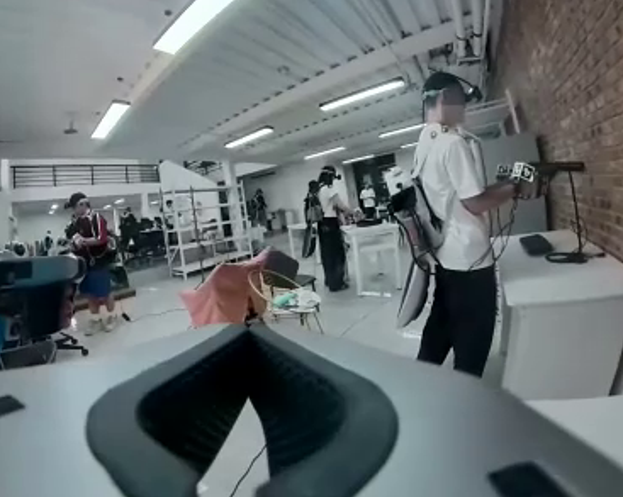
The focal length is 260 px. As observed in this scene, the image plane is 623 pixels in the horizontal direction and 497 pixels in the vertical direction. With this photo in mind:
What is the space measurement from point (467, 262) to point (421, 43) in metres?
2.753

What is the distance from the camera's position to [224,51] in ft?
6.739

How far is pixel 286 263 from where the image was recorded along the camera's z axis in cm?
240.2

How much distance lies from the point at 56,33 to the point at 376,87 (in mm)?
3560

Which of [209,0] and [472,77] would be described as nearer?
[209,0]

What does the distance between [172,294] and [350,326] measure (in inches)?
111.61

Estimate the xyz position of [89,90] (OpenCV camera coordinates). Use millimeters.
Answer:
(-2528, -1785, 1869)

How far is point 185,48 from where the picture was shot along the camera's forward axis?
1.589 meters

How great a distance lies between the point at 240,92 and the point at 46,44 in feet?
8.148

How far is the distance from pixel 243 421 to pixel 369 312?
1.754 metres

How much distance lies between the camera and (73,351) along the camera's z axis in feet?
5.982

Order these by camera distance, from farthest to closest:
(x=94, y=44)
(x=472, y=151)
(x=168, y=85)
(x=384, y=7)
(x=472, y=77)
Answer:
(x=472, y=77) → (x=168, y=85) → (x=384, y=7) → (x=94, y=44) → (x=472, y=151)

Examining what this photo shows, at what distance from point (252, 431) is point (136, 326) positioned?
6.985 ft

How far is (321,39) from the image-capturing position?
2227 millimetres

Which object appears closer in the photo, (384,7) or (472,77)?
(384,7)

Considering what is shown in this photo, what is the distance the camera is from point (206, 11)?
1.095 m

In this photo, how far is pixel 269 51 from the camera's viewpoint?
225.5 centimetres

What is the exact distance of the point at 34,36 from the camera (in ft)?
2.729

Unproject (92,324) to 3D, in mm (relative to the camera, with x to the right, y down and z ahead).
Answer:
(-2675, 1116, 2508)

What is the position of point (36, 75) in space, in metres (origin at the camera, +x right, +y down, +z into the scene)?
(-2.706, -1.670, 1.236)

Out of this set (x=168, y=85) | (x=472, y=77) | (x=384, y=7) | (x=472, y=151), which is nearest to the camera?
(x=472, y=151)

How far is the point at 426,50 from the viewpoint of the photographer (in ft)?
7.858

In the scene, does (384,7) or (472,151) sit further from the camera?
(384,7)
